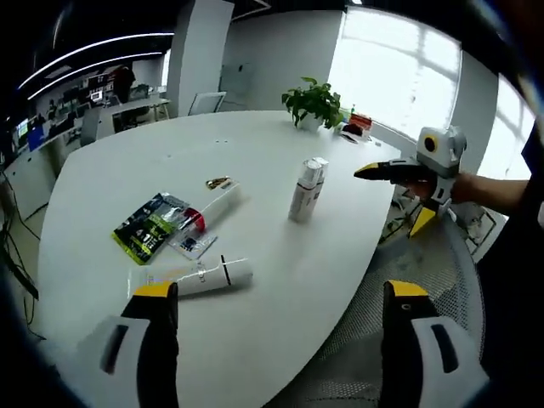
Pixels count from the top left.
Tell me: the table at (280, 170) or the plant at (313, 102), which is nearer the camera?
The table.
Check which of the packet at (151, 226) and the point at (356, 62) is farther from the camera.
The point at (356, 62).
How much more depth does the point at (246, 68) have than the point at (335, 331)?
247.8 centimetres.
